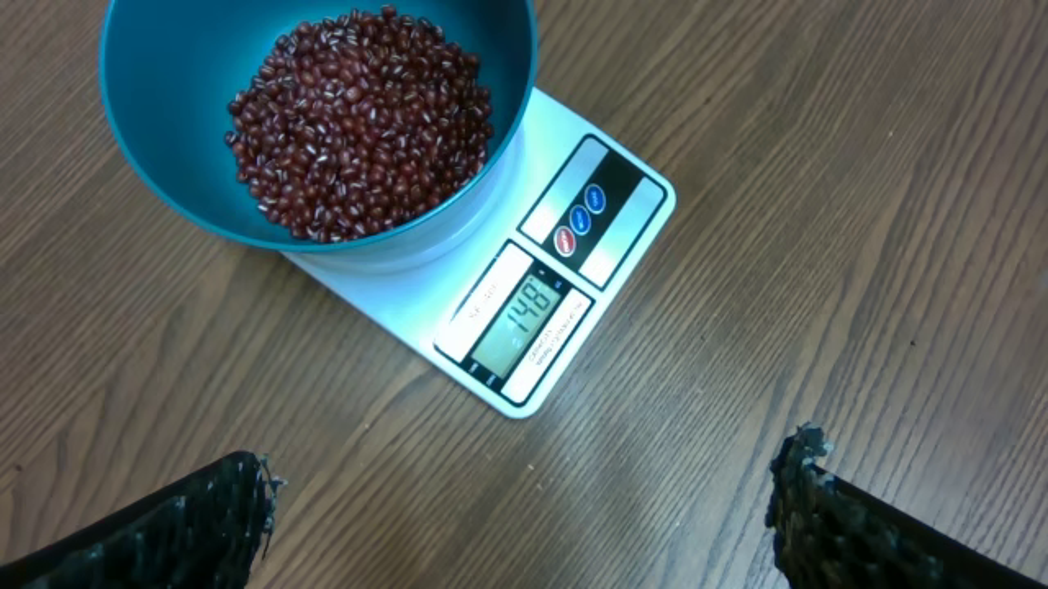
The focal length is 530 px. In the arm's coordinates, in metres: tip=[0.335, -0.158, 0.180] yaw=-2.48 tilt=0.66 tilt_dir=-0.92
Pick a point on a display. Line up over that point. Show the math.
Display: pixel (518, 321)
Where the gripper would land: (521, 433)
Gap right in the picture: about -0.002 m
Gap up in the picture: about 0.056 m
Picture right, in the arm's axes = (cos(yaw), sin(yaw)) = (cos(-2.48), sin(-2.48)) = (-0.789, -0.614)
Picture up, in the arm's axes = (-sin(yaw), cos(yaw)) = (0.614, -0.789)
Move = gap right * picture right + gap up * picture up = -0.002 * (-0.789, -0.614) + 0.056 * (0.614, -0.789) = (0.036, -0.043) m
New position = tip + move = (0.335, -0.158) + (0.036, -0.043) = (0.371, -0.201) m
Distance to move = sqrt(0.036^2 + (-0.043)^2) = 0.056 m
Already lined up (within 0.02 m)? 0.056 >= 0.02, so no
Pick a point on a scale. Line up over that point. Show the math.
Scale: pixel (488, 292)
Where the gripper would land: (521, 433)
Gap right in the picture: about -0.017 m
Gap up in the picture: about 0.071 m
Picture right, in the arm's axes = (cos(yaw), sin(yaw)) = (cos(-2.48), sin(-2.48)) = (-0.789, -0.614)
Picture up, in the arm's axes = (-sin(yaw), cos(yaw)) = (0.614, -0.789)
Move = gap right * picture right + gap up * picture up = -0.017 * (-0.789, -0.614) + 0.071 * (0.614, -0.789) = (0.057, -0.046) m
New position = tip + move = (0.335, -0.158) + (0.057, -0.046) = (0.392, -0.204) m
Distance to move = sqrt(0.057^2 + (-0.046)^2) = 0.073 m
Already lined up (within 0.02 m)? 0.073 >= 0.02, so no
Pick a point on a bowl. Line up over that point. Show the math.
Bowl: pixel (187, 48)
Where the gripper would land: (521, 433)
Gap right in the picture: about -0.148 m
Gap up in the picture: about 0.168 m
Picture right, in the arm's axes = (cos(yaw), sin(yaw)) = (cos(-2.48), sin(-2.48)) = (-0.789, -0.614)
Picture up, in the arm's axes = (-sin(yaw), cos(yaw)) = (0.614, -0.789)
Move = gap right * picture right + gap up * picture up = -0.148 * (-0.789, -0.614) + 0.168 * (0.614, -0.789) = (0.220, -0.042) m
New position = tip + move = (0.335, -0.158) + (0.220, -0.042) = (0.555, -0.200) m
Distance to move = sqrt(0.220^2 + (-0.042)^2) = 0.224 m
Already lined up (within 0.02 m)? 0.224 >= 0.02, so no
